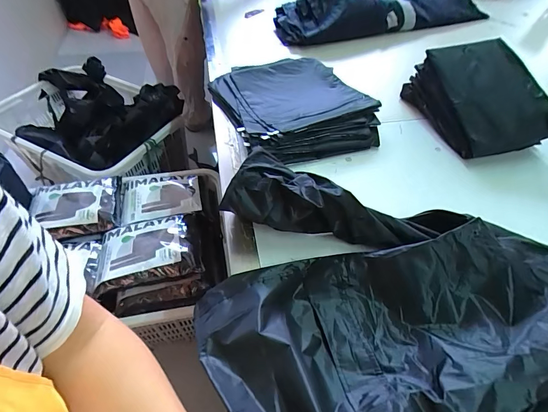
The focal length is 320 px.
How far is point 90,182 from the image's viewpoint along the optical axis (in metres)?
1.119

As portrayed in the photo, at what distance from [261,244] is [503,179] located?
1.856ft

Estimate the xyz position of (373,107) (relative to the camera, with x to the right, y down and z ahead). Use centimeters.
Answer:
(23.2, -23.0, 75.1)

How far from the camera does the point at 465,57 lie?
2.540 ft

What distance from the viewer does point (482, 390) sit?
36.5cm

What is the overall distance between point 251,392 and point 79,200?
97.4cm

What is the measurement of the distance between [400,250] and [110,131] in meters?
1.368

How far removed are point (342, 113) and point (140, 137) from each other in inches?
38.39

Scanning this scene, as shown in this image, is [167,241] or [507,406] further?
[167,241]

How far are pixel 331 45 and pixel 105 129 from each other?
1.038m

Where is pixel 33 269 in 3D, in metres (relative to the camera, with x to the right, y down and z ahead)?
(-0.167, 0.044, 0.224)

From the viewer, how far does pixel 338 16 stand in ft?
3.412

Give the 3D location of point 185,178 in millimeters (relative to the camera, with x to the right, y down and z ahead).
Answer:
(-320, -101, 1167)

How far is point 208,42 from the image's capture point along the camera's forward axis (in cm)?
105.8

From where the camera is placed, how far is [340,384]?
1.391 ft

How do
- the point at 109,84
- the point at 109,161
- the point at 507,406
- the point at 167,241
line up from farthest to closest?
the point at 109,84 → the point at 109,161 → the point at 167,241 → the point at 507,406

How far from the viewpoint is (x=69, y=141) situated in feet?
5.269

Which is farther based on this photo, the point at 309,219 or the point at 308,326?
the point at 309,219

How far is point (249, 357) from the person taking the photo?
0.416 meters

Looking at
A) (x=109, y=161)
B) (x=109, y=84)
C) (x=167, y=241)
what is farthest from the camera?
(x=109, y=84)

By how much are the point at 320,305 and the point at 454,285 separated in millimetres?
203

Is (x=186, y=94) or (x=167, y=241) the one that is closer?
(x=167, y=241)

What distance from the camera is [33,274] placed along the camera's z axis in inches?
8.81
